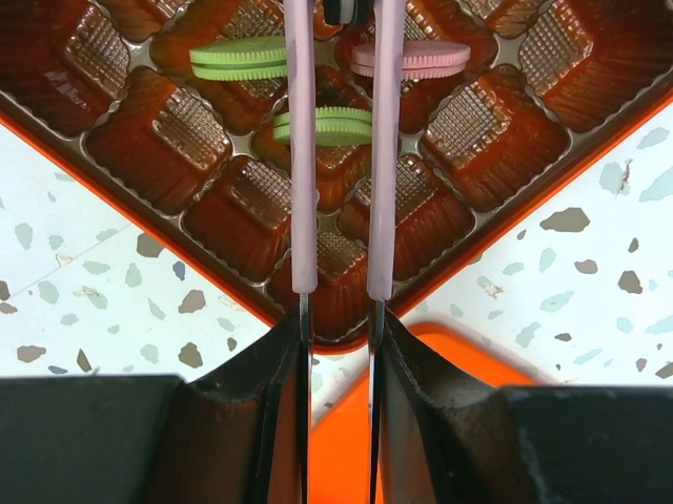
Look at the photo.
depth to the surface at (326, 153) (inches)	7.5
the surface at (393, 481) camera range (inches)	3.3
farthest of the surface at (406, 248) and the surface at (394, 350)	surface at (406, 248)
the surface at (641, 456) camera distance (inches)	1.2
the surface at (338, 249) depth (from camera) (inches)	8.4
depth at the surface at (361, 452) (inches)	11.4
